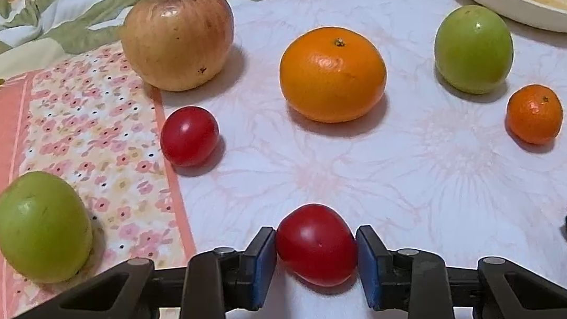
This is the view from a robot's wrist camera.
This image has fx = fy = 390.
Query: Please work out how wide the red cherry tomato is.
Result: 1.1 inches
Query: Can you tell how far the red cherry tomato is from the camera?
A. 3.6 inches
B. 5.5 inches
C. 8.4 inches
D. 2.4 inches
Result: B. 5.5 inches
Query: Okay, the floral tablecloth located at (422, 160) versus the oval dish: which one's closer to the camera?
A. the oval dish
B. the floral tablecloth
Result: B. the floral tablecloth
